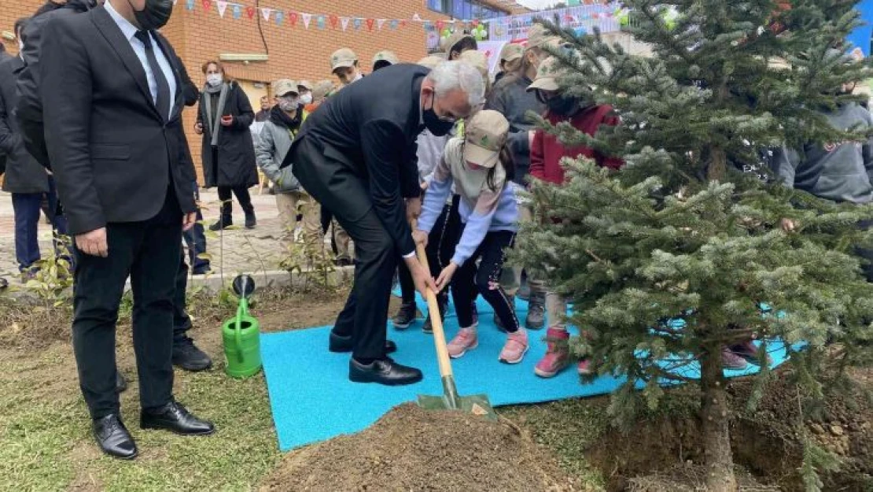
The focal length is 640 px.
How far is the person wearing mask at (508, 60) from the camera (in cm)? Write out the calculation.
Endpoints: (506, 44), (496, 83)
Physical size ≈ 32.5 cm
Size in the image = √((506 − 496)² + (83 − 44)²) = 40 px
Depth = focal length × physical size ÷ size in the image = 640 × 32.5 ÷ 40 = 520.0 cm
